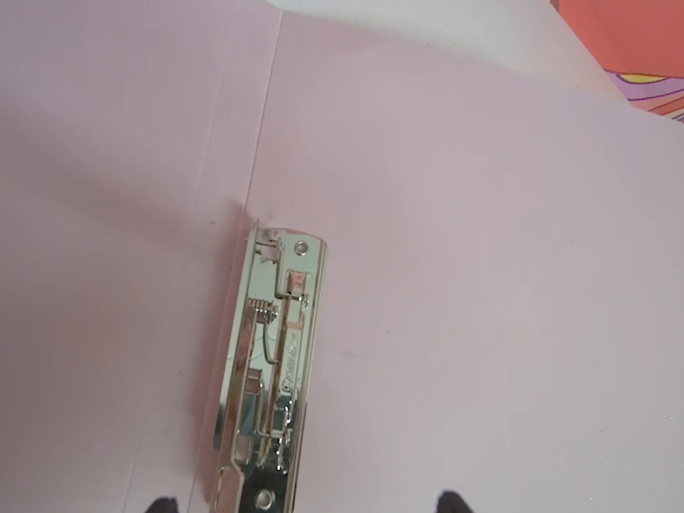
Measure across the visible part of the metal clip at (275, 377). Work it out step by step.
Physical span ≈ 3.4 cm
Endpoints: (225, 371), (307, 381)
Span in the image = √((307 − 225)² + (381 − 371)²) = 83 px
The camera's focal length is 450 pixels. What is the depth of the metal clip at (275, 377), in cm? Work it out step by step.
Distance from the camera = focal length × physical span ÷ span in the image = 450 × 3.4 ÷ 83 = 18.4 cm
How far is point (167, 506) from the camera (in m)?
0.088
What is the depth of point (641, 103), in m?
0.572
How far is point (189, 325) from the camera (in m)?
0.161
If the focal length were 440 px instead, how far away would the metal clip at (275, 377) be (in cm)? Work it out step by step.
Distance from the camera = focal length × physical span ÷ span in the image = 440 × 3.4 ÷ 83 = 18.0 cm
